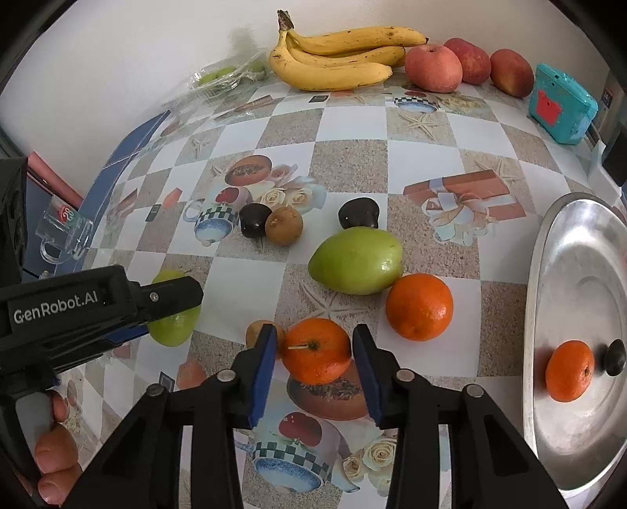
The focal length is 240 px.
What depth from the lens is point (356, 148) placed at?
189 mm

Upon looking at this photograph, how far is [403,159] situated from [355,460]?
219mm

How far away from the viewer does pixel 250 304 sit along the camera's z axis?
0.534ft

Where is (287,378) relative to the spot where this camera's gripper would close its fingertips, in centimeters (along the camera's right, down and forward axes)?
(-1.6, 3.1, 0.8)

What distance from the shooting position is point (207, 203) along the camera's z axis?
0.705 feet

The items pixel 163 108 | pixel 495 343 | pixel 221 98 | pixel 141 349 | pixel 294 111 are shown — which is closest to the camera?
pixel 495 343

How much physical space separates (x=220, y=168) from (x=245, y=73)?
0.593ft

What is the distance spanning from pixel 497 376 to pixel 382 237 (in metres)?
0.113

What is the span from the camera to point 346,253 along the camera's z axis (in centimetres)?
12.2

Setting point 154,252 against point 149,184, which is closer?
point 154,252

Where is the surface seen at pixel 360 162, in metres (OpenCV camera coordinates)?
(0.040, -0.089, 0.183)

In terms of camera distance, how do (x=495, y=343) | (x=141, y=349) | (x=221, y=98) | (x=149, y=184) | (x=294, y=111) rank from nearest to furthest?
(x=495, y=343)
(x=141, y=349)
(x=294, y=111)
(x=149, y=184)
(x=221, y=98)

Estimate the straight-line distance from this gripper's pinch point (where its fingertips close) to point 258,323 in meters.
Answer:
0.034

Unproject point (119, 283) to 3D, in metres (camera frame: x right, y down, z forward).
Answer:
(-0.067, 0.005, 0.064)

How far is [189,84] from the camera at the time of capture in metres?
0.328

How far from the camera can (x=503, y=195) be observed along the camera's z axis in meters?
0.140

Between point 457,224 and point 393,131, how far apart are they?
0.109 metres

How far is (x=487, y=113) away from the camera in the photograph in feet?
0.570

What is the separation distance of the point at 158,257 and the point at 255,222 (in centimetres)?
12.5

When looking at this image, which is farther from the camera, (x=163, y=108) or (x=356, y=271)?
(x=163, y=108)

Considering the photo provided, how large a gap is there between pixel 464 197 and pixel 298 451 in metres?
0.208

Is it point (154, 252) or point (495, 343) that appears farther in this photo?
point (154, 252)

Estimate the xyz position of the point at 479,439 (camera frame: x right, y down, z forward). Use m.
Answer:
(0.046, 0.048, 0.042)

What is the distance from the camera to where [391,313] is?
0.118m

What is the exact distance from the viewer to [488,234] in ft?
0.444

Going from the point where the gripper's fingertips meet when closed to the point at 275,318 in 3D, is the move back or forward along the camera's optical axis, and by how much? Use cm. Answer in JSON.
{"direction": "forward", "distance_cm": 2.5}

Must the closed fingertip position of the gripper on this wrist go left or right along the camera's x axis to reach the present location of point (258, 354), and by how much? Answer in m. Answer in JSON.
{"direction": "left", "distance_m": 0.023}
